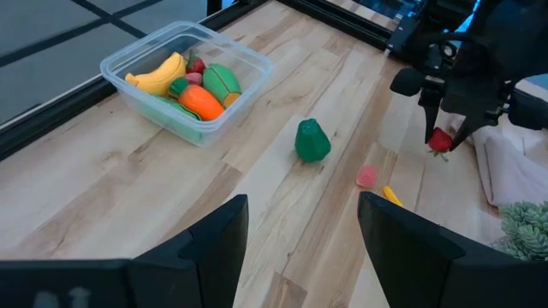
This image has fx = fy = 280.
Would the yellow banana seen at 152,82 be cut away before the middle if you cropped the photo bit by bit from its left side?
=> yes
If this photo were rotated 180 degrees, would the yellow banana end up left of centre?
=> no
If the gripper visits the fruit seen at 219,80 and then comes home, is the outward part of the trip rightward as seen from the wrist camera?
=> no
